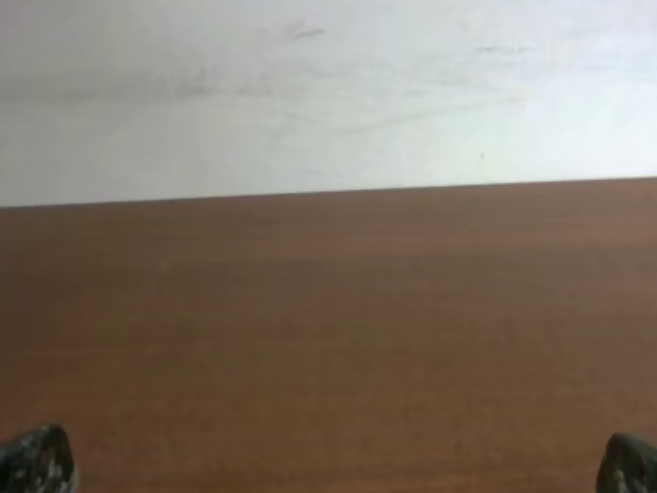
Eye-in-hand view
**Would you say point x=554, y=266 is behind point x=87, y=216, depth-wise, from the camera's view?**
No

**Let me know the depth of point x=195, y=55.**
Point x=195, y=55 sits about 56.5 centimeters away.

**nearer the camera? point x=97, y=348 or point x=500, y=170**
point x=97, y=348

**What is the distance between the camera and point x=229, y=227?**
The depth is 56.6 centimeters.

**So how far away from us is point x=126, y=153 in this picture?**
I'd say 61.6 centimeters.

